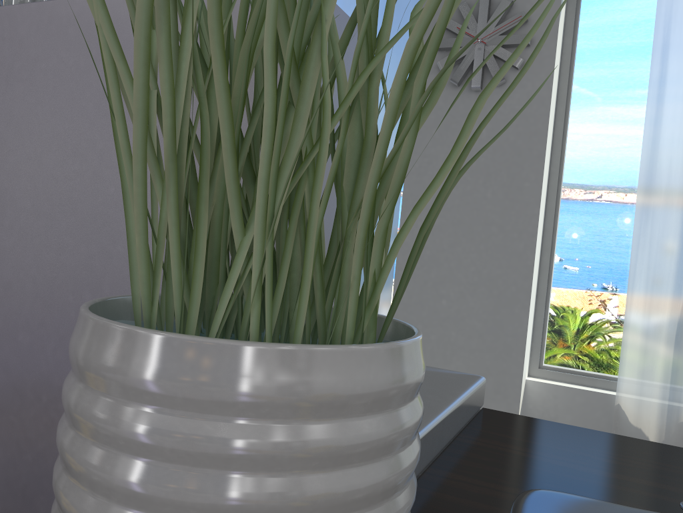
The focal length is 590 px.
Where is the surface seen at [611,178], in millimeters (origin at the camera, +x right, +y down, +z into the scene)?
(1445, -420, 3167)

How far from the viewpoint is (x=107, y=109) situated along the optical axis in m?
0.43

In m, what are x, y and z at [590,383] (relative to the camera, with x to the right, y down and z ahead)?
(1.33, 0.68, 3.16)

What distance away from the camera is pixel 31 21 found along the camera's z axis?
0.47 metres

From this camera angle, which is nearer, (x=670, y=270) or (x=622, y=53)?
(x=670, y=270)

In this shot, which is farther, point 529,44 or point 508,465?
point 529,44

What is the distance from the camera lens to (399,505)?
22 centimetres

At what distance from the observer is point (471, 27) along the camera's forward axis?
3.16m

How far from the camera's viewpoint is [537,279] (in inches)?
129

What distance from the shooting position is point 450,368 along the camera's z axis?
322cm

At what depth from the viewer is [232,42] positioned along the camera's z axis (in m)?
0.25

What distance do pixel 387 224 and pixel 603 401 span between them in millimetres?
3204

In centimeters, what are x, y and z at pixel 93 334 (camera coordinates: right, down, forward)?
(-9, 3, 21)

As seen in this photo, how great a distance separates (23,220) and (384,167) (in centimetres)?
37

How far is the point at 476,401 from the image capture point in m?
1.05

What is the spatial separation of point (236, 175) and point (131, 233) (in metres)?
0.07

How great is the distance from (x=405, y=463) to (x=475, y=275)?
3038 mm

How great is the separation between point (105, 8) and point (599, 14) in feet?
11.7

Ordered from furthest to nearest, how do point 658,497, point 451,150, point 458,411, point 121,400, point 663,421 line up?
point 663,421
point 458,411
point 658,497
point 451,150
point 121,400

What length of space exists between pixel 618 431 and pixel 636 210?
1.12 metres

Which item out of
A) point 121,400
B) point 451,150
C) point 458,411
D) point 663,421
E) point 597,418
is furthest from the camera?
point 597,418

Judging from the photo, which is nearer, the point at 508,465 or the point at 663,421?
the point at 508,465

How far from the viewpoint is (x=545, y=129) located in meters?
3.04
